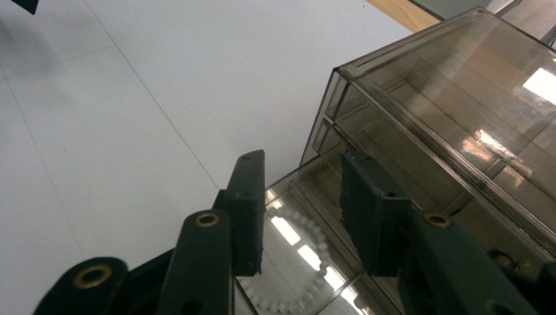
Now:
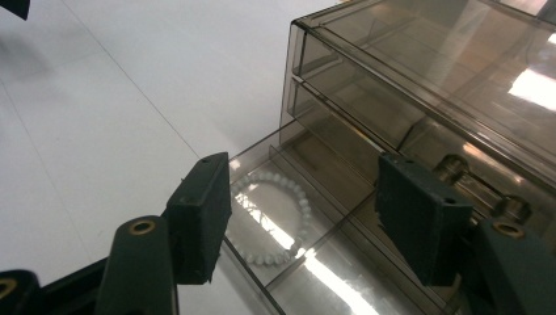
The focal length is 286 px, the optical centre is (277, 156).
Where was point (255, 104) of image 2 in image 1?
[274, 122]
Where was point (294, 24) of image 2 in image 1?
[336, 71]
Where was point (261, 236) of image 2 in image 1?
[277, 278]
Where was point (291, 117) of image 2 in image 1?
[316, 153]
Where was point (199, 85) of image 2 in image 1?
[216, 96]
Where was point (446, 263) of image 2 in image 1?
on the gripper
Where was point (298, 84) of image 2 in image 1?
[329, 126]
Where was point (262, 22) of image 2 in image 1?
[286, 23]
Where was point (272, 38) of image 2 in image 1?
[295, 43]
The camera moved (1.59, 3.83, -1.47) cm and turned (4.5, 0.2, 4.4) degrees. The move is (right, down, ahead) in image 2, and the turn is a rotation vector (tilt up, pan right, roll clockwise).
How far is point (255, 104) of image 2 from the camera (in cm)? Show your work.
Match in image 1: (274, 122)
Lens distortion: small
With the camera's turn undone = (274, 122) rotated by (-4.5, -0.2, -4.4) degrees = (271, 145)
Parallax in y = 145 - 104 = 41 px
Pixels from centre = 145 - 156 = -11 px
Depth = (focal length * move down - pixels from centre * move ahead) / parallax = (286 * 3.83 - (-11) * (-1.47)) / 41 = (1095.38 - 16.17) / 41 = 1079.21 / 41 = 26.3 cm
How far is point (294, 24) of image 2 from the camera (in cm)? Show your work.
Match in image 1: (336, 71)
Lens distortion: small
With the camera's turn undone = (336, 71) rotated by (-4.5, -0.2, -4.4) degrees = (328, 91)
Parallax in y = 91 - 24 = 67 px
Pixels from centre = 91 - 156 = -65 px
Depth = (focal length * move down - pixels from centre * move ahead) / parallax = (286 * 3.83 - (-65) * (-1.47)) / 67 = (1095.38 - 95.55) / 67 = 999.83 / 67 = 14.9 cm
